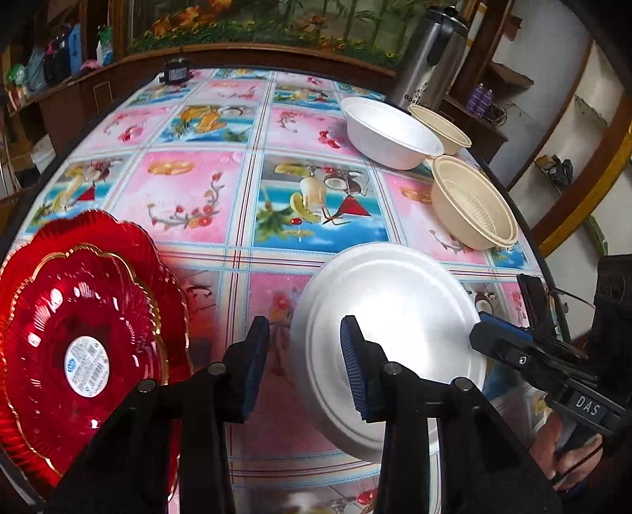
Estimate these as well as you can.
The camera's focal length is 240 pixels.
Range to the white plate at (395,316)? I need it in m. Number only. 0.152
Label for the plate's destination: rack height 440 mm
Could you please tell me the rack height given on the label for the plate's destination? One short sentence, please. The rack height on the label is 440 mm.
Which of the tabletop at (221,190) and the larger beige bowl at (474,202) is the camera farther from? larger beige bowl
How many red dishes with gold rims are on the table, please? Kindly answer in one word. Two
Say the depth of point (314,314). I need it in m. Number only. 0.127
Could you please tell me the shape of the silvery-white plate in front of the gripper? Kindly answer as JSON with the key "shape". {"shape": "round"}
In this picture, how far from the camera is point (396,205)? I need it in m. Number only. 0.254
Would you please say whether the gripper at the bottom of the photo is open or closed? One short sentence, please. The gripper is open.
